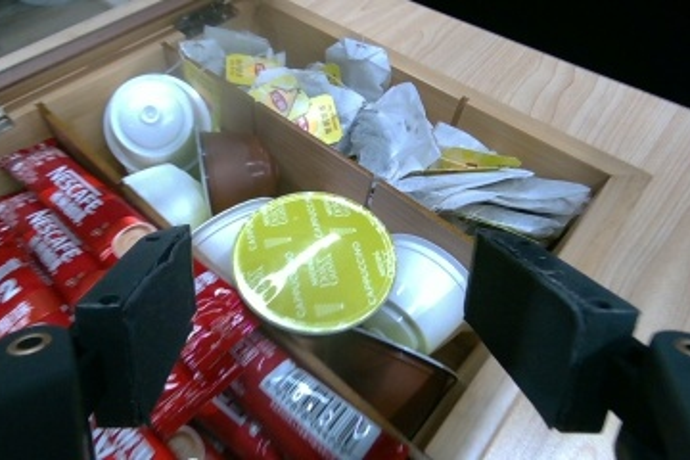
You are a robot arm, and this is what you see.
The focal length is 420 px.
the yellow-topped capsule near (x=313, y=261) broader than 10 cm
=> no
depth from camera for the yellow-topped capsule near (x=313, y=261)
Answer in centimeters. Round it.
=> around 13 cm
